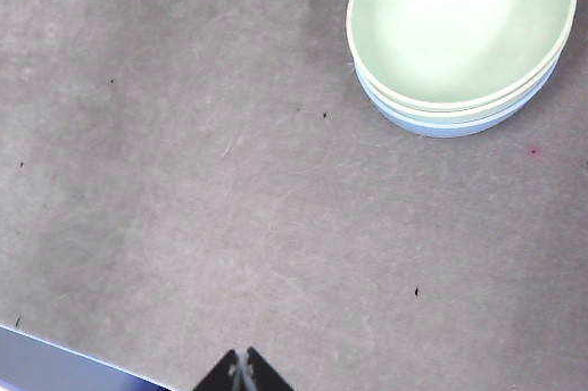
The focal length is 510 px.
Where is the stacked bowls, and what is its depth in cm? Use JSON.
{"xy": [461, 56], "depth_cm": 39.0}
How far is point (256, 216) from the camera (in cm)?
42.4
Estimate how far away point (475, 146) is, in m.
0.39
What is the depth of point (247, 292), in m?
0.41
